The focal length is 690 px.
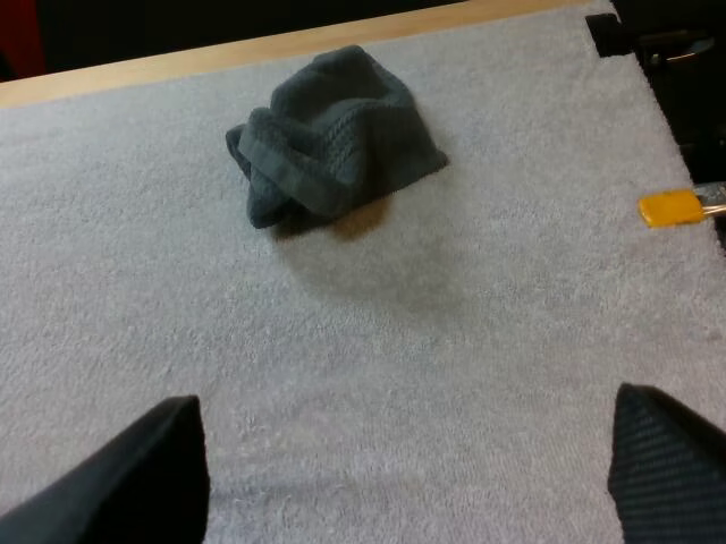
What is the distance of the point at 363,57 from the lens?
0.563 meters

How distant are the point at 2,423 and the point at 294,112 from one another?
271 millimetres

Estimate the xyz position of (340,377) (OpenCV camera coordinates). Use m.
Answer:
(-0.017, 0.054, 0.392)

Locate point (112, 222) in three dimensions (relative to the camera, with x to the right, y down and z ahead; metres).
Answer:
(-0.200, -0.046, 0.538)

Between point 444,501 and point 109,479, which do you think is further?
point 444,501

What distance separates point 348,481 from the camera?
34.7 centimetres

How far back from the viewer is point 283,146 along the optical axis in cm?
44.8

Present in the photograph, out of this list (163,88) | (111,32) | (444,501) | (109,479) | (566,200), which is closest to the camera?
(109,479)

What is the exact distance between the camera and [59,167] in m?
0.610

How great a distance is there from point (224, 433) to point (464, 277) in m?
0.170

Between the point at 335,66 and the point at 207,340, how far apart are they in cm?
24.1

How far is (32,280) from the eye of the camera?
50.8 cm

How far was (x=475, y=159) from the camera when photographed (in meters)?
0.504

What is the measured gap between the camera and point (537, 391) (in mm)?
362

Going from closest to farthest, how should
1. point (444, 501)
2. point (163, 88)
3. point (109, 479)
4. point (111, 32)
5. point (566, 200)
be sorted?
point (109, 479), point (444, 501), point (566, 200), point (163, 88), point (111, 32)

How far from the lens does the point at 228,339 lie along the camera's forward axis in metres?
0.429

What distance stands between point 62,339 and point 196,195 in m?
0.150

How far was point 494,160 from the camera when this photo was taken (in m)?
0.499

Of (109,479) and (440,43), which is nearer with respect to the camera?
(109,479)

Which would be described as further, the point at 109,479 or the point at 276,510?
the point at 276,510

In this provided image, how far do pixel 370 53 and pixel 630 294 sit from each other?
355mm

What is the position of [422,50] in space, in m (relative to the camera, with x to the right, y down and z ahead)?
(0.046, -0.208, 0.621)

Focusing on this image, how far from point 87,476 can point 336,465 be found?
11.16 inches
